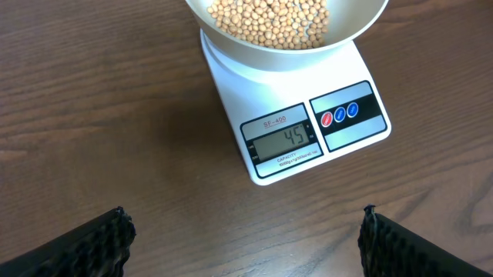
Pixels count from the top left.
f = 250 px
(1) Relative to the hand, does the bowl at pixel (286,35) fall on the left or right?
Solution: right
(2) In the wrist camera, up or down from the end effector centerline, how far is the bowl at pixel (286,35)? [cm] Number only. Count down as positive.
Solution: -5.7
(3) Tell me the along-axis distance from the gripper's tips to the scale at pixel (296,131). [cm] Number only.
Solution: 14.9
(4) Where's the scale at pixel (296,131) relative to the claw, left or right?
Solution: right
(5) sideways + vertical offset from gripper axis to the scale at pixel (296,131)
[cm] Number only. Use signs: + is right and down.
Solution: 4.7, 2.7
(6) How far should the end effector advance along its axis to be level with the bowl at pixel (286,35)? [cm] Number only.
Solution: 18.3
